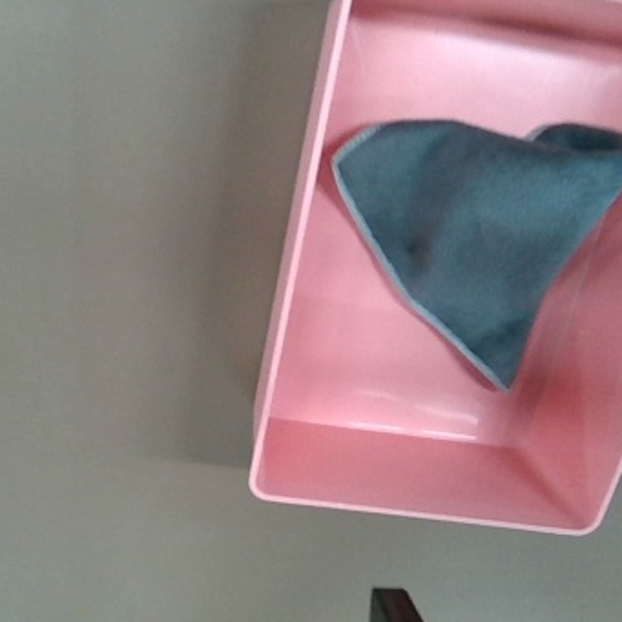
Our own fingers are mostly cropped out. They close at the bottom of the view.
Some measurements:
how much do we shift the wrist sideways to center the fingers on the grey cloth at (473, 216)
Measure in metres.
0.19 m right.
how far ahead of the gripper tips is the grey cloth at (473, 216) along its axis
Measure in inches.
13 in.
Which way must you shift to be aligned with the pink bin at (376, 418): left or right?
Right.
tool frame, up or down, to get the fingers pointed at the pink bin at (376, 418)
Down.
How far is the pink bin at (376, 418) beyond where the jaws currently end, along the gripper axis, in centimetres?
39 cm.
